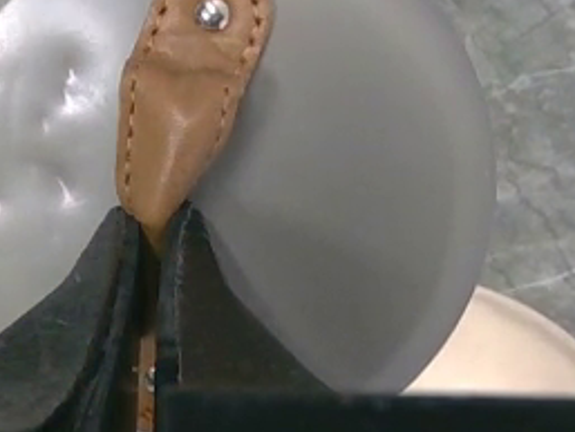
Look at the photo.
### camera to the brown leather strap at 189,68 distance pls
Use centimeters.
It's roughly 13.4 centimeters from the lens.

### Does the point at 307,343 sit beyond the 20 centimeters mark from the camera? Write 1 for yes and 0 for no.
0

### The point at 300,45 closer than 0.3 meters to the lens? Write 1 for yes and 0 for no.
1

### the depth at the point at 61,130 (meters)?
0.145 meters.

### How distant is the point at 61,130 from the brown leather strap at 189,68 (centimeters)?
Close to 2.7 centimeters.

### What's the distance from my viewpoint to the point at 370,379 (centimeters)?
Somewhere near 16.2 centimeters.

